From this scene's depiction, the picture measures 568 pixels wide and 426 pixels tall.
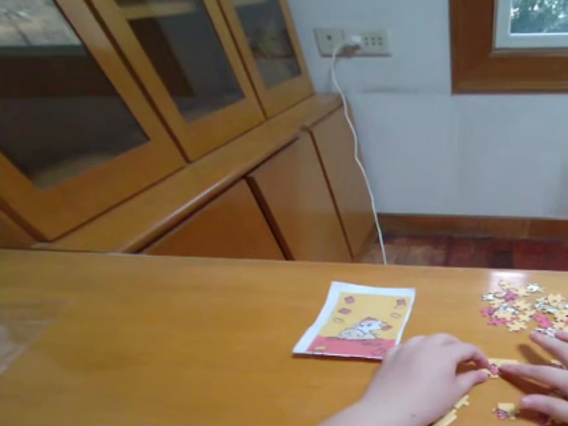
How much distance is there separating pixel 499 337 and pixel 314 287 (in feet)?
0.852

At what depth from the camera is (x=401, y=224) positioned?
79.56 inches

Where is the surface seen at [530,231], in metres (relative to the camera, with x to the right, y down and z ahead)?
(1.055, 0.047, 1.720)

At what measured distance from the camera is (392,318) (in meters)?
0.459

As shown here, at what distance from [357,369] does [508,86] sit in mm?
1542

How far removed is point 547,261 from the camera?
1.552 m

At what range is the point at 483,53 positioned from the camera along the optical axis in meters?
1.499

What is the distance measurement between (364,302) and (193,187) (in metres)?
0.630

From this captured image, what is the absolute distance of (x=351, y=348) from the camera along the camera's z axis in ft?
1.359

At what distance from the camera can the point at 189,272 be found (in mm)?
678

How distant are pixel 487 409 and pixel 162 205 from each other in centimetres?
79.6

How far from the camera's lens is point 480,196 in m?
1.776

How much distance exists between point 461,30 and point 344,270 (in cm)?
132.5

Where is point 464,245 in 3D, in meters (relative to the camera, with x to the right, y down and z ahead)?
(0.780, 0.146, 1.823)

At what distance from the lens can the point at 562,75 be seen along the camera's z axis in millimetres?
1457

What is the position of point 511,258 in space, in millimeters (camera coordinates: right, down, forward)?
(950, 205, 1670)

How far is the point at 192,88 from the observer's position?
2023 mm
